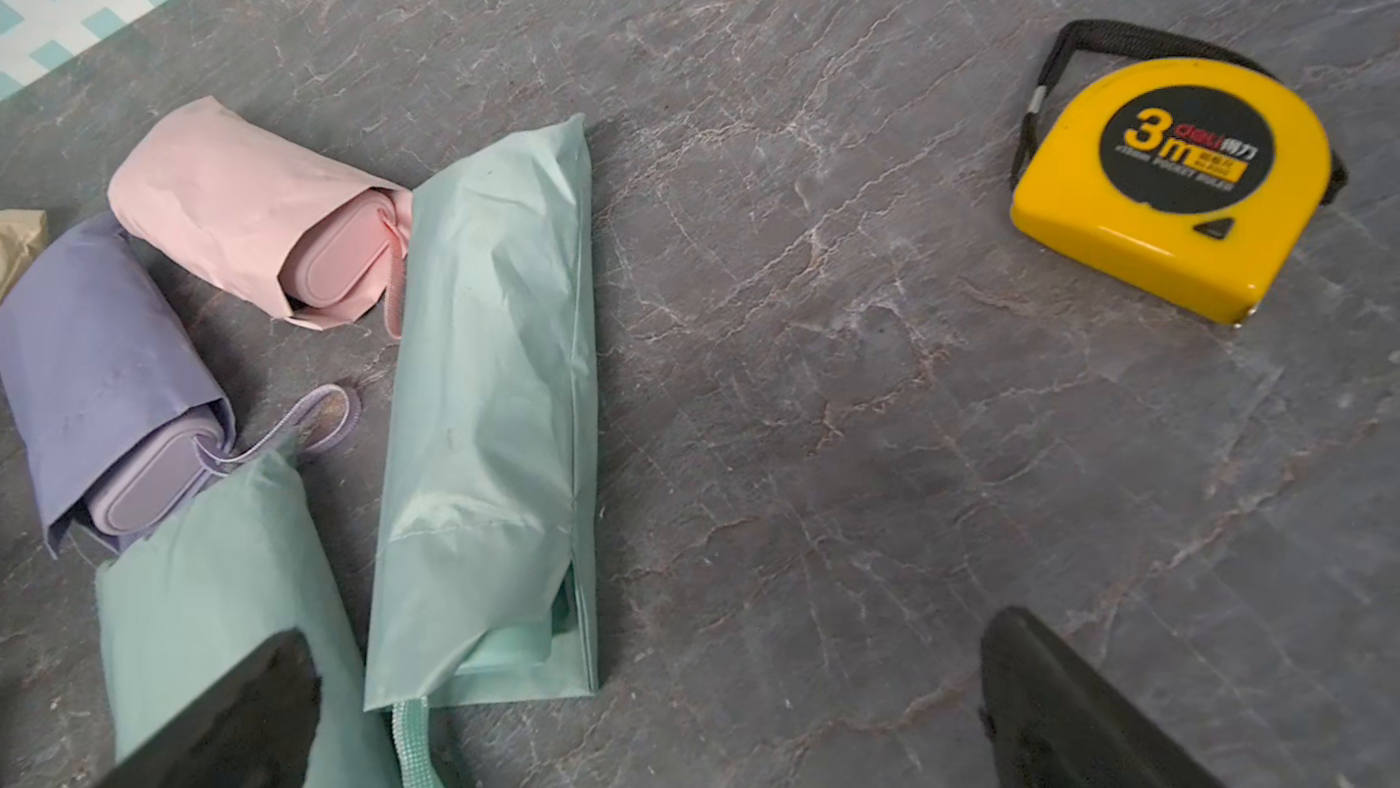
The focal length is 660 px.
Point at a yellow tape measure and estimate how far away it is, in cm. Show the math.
Position in the image: (1183, 168)
Edge pixels: (1031, 100), (1306, 223)
Span in the image = √((1306 − 1031)² + (223 − 100)²) = 301 px
Physical span ≈ 8.0 cm
Depth = focal length × physical span ÷ span in the image = 660 × 8.0 ÷ 301 = 17.5 cm
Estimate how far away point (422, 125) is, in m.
0.325
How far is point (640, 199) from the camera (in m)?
0.256
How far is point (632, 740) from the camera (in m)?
0.179
